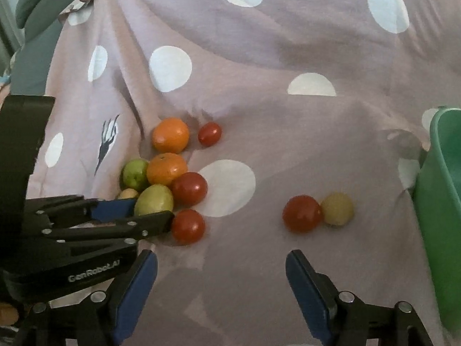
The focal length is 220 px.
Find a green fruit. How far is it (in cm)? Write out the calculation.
Position in the image: (155, 198)
Edges: (136, 201), (173, 196)
Apparent span = √((173 − 136)² + (201 − 196)²) = 37 px
Physical span ≈ 3.3 cm
Distance = focal length × physical span / apparent span = 220 × 3.3 / 37 = 19.6 cm
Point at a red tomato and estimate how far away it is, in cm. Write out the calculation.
Position in the image: (187, 227)
Edges: (181, 210), (194, 242)
Apparent span = √((194 − 181)² + (242 − 210)²) = 35 px
Physical span ≈ 2.8 cm
Distance = focal length × physical span / apparent span = 220 × 2.8 / 35 = 17.6 cm
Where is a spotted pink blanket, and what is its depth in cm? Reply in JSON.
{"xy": [323, 59], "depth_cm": 22.9}
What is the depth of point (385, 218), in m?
0.12
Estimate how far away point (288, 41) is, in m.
0.23
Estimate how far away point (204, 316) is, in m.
0.13
